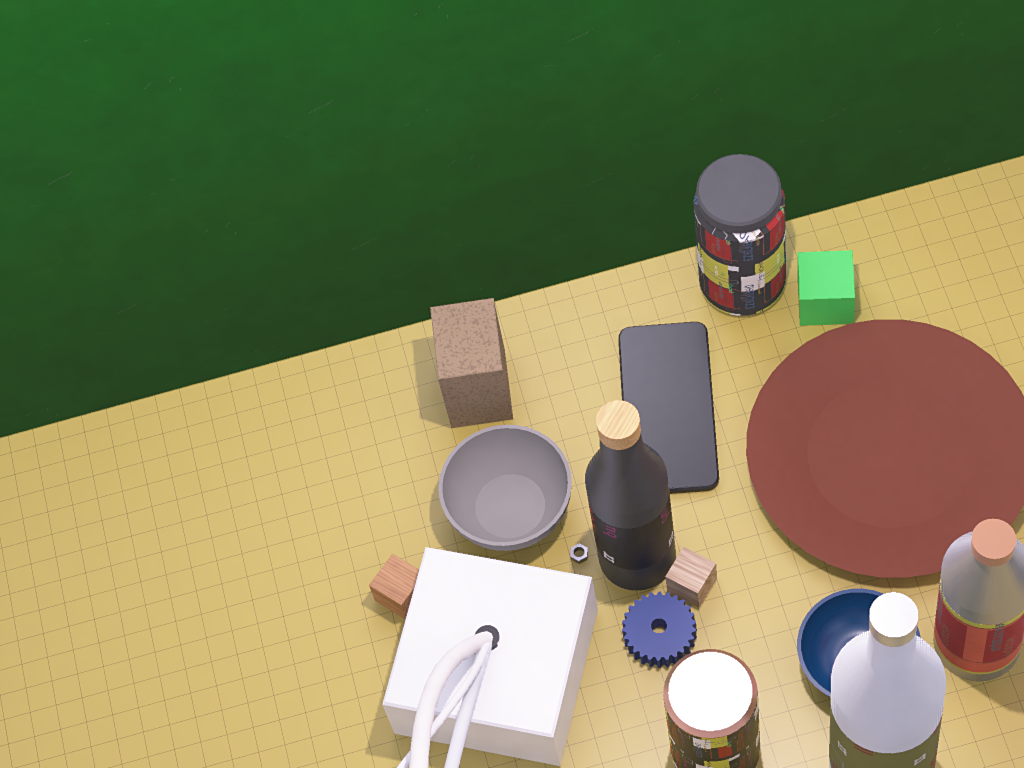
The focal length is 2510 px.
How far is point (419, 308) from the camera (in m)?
2.554
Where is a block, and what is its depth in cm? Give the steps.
Pixel: (826, 287)
Opposite edges: (824, 251), (827, 324)
Size in pixels = sqrt((827 - 824)^2 + (324 - 251)^2) = 73 px
Actual size ≈ 5.9 cm
Distance from the camera = focal length * actual size / size in pixels = 2510 * 5.9 / 73 = 202.9 cm
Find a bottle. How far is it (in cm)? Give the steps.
Pixel: (887, 693)
Opposite edges: (831, 679), (945, 682)
Size in pixels = sqrt((945 - 831)^2 + (682 - 679)^2) = 114 px
Actual size ≈ 7.5 cm
Distance from the camera = focal length * actual size / size in pixels = 2510 * 7.5 / 114 = 165.1 cm
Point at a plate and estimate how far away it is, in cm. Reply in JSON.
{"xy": [887, 445], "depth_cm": 195.3}
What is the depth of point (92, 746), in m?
1.908
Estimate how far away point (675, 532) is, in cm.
194.1
